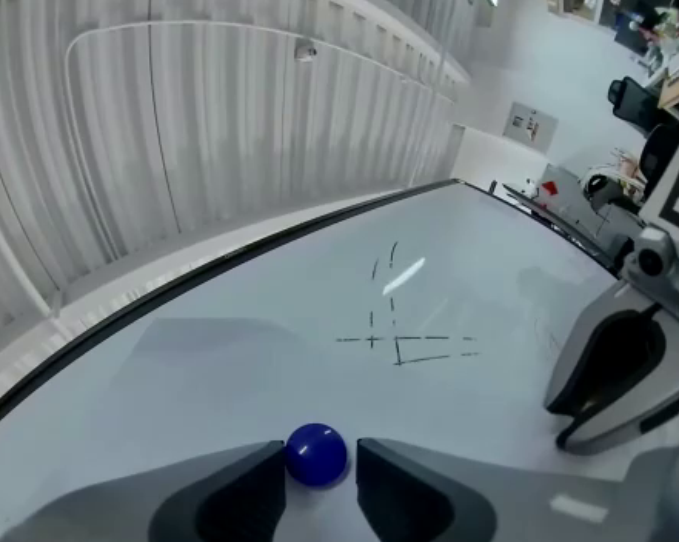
Operator: At what distance from the camera does the spot at pixel 436,401 appear (m)? Leave out the unit.
Robot: 0.11
Operator: Now find how far the spot at pixel 322,208 is from the spot at pixel 519,405. (Unit: m) Leave out the unit.
Robot: 1.69
Operator: How far does the camera sit from the spot at pixel 519,405 (m)? Leave out the unit.
Robot: 0.11
Operator: Need depth of the spot at pixel 159,247 from the camera. (Unit: m) Leave out the unit.
Robot: 0.98
Operator: Camera-wise, the spot at pixel 319,122 or the spot at pixel 447,154, which is closer?
Robot: spot at pixel 319,122
Operator: Depth estimate for the spot at pixel 322,208, please. (Unit: m) Leave out the unit.
Robot: 1.70
Operator: Tell me how far into the scene the spot at pixel 418,123 sits, measured from the camera. (Unit: m) Leave out the unit.
Robot: 2.38
